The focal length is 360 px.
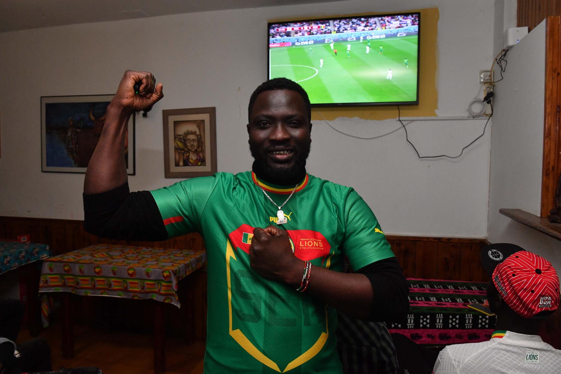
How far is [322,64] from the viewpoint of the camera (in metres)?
2.79

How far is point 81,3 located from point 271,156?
110 inches

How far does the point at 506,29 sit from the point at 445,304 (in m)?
1.87

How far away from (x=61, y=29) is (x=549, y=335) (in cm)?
431

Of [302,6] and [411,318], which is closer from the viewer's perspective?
[411,318]

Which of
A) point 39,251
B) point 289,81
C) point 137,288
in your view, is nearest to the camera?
point 289,81

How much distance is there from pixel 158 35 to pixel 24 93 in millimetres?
1542

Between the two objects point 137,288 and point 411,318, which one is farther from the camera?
point 137,288

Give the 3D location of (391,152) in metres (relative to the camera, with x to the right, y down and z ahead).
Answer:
(0.88, -0.27, 2.80)

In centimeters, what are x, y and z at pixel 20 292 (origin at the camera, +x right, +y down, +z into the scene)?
(-228, 93, 312)

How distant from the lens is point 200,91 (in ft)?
10.2

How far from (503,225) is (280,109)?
2.07m

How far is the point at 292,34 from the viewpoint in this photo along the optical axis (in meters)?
2.82

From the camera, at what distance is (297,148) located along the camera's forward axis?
1057 mm

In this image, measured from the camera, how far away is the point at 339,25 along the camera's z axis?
2748 millimetres

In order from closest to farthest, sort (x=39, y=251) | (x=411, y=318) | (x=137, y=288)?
(x=411, y=318), (x=137, y=288), (x=39, y=251)

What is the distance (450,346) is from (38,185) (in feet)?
12.4

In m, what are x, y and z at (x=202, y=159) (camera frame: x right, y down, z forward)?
(-0.68, -0.24, 3.10)

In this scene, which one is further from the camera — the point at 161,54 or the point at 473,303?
the point at 161,54

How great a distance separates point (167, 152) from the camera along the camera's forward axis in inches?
125

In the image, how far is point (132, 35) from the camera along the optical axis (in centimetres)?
320

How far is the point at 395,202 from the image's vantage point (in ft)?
9.22

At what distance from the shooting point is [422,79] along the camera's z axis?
8.90ft
